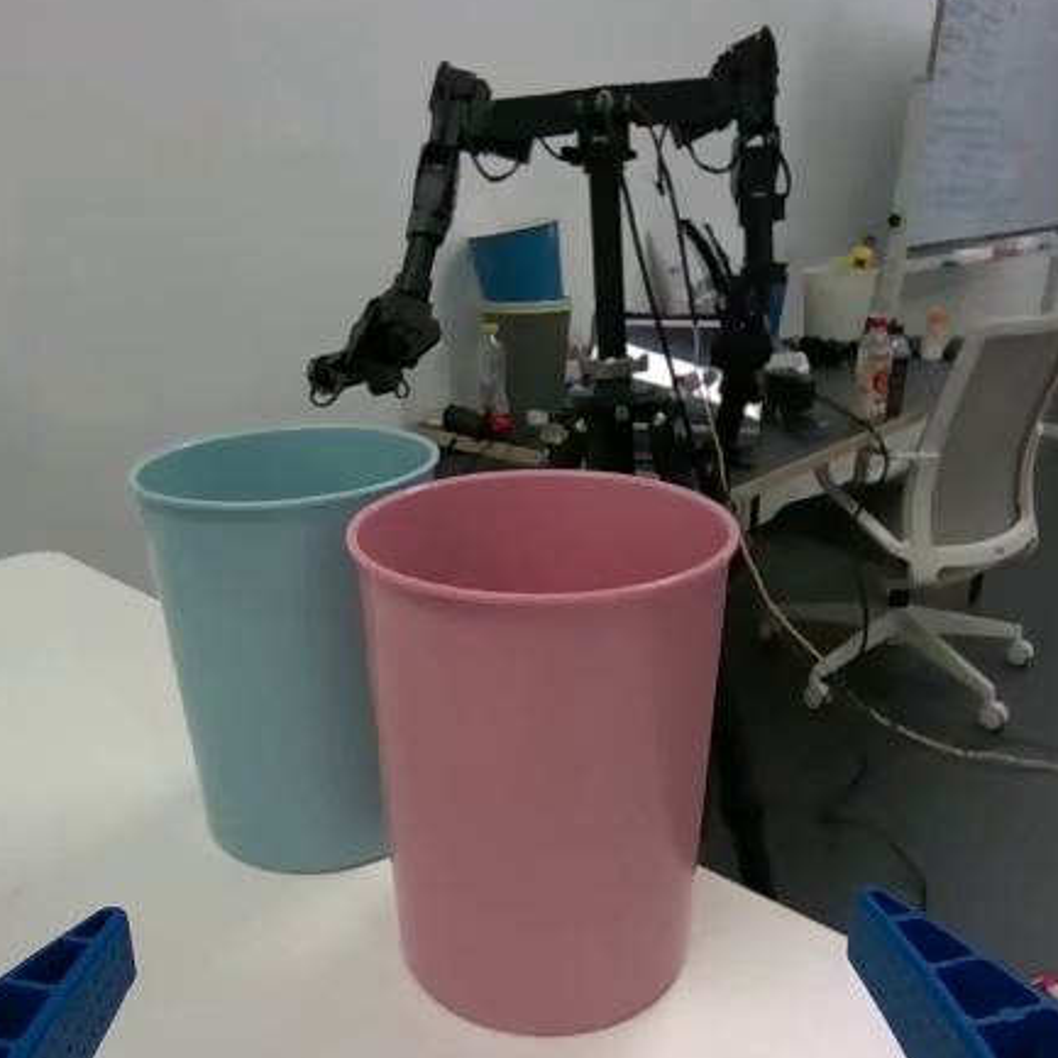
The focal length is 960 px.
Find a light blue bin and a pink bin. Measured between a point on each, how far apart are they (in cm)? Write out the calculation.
Light blue bin: at (277, 651), depth ~ 48.2 cm
Pink bin: at (550, 768), depth ~ 36.8 cm
Offset in the image plane ~ 13.7 cm
Depth offset = 48.2 - 36.8 = 11.4 cm
Straight-line distance = sqrt(offset in the image plane**2 + depth offset**2) = sqrt(13.7**2 + 11.4**2) = 17.8 cm
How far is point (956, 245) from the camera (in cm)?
330.4
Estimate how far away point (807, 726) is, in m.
2.31
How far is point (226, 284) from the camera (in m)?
1.70
